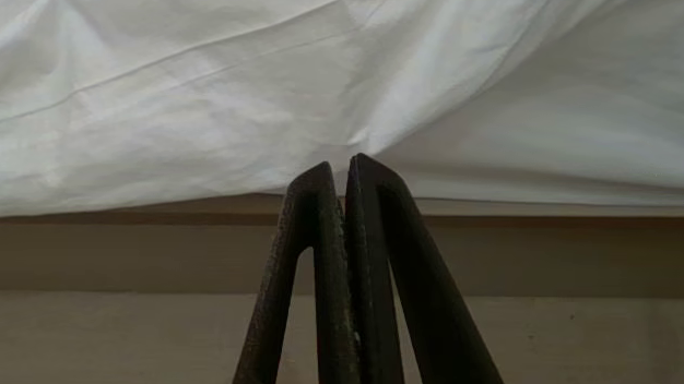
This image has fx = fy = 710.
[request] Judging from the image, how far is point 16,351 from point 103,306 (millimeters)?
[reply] 115
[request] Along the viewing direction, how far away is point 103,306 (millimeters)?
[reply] 861
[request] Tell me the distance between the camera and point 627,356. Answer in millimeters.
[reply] 860
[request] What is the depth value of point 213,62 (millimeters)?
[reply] 323
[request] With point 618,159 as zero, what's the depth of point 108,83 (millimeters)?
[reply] -158
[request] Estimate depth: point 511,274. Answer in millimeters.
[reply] 886
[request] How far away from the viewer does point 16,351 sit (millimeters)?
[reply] 821
